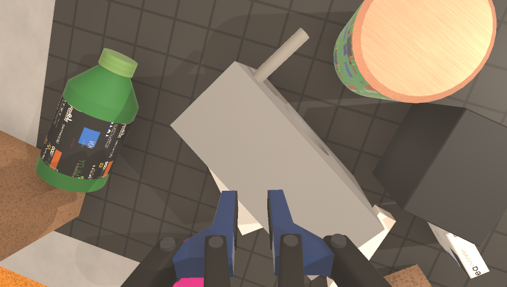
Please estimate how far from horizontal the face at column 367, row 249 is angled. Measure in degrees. 0
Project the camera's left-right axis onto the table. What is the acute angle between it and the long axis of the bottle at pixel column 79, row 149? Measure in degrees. 61
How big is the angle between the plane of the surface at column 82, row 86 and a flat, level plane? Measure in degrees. 38
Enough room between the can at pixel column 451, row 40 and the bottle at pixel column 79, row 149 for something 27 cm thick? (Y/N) N
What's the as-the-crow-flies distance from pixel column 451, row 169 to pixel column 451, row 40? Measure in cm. 8
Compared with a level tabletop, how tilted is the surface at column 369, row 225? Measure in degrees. 0
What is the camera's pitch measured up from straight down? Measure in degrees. 14
